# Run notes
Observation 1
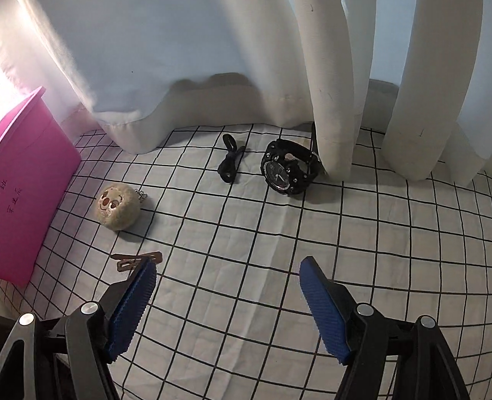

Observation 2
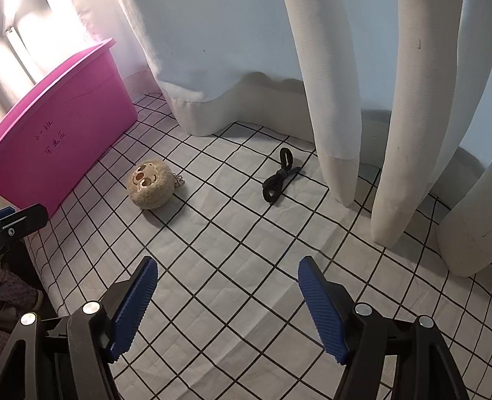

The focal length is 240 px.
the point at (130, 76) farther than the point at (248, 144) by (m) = 0.106
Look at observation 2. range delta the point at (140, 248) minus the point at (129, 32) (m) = -0.081
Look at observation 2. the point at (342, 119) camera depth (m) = 0.178
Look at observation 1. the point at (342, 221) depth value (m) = 0.255
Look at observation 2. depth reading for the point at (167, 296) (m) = 0.239
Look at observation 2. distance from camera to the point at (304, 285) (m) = 0.108
